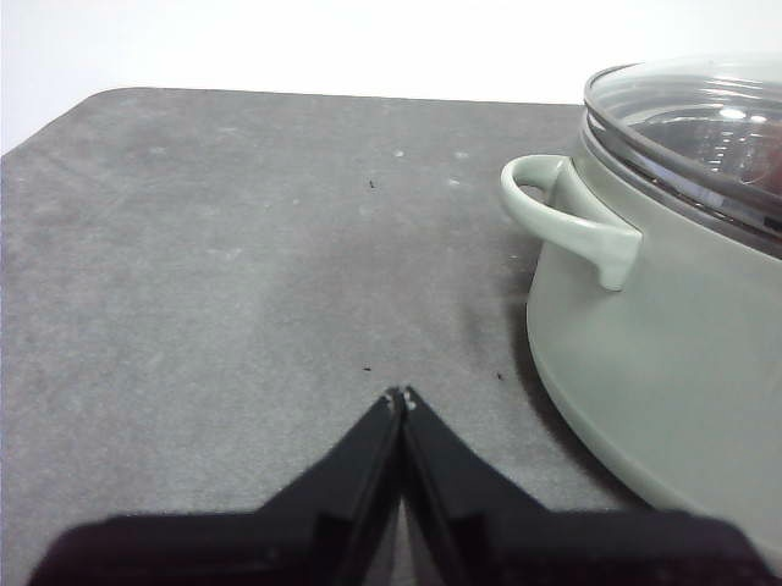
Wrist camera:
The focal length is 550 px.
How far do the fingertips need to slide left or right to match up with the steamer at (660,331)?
Right: 8.9 centimetres.
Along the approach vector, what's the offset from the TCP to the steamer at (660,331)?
5.9 centimetres.
